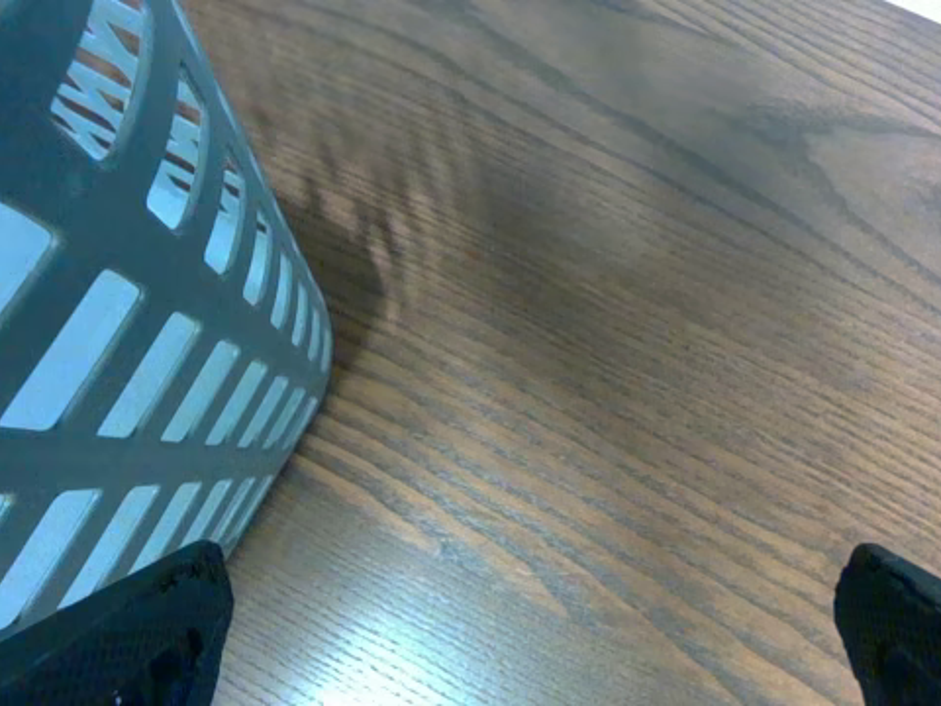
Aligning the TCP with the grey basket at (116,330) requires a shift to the left.
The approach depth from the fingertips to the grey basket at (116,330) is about 0.8 inches.
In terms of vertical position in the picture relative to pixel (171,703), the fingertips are further up.
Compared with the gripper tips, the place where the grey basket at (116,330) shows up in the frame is higher.
